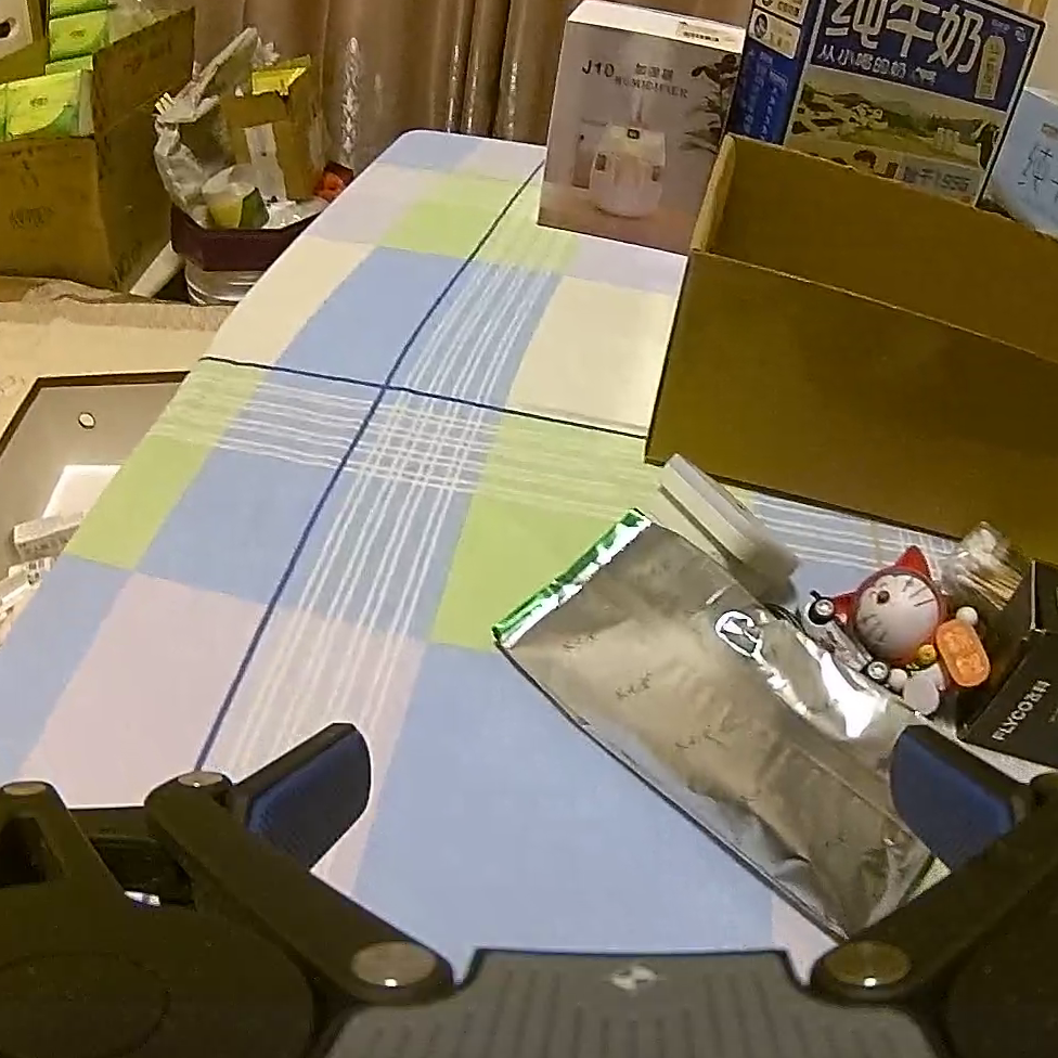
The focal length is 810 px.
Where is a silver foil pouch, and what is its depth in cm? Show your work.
Pixel: (752, 732)
Edges: (669, 800), (806, 636)
Size in pixels = √((806 - 669)² + (800 - 636)²) = 214 px
Actual size ≈ 7.8 cm
Depth = focal length · actual size / size in pixels = 810 · 7.8 / 214 = 29.5 cm
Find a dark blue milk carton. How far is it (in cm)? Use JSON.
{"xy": [873, 66], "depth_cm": 51.1}
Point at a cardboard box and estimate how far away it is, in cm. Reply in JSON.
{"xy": [903, 356], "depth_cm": 36.4}
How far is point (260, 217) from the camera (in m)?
1.026
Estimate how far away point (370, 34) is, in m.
1.369
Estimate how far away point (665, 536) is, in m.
0.334
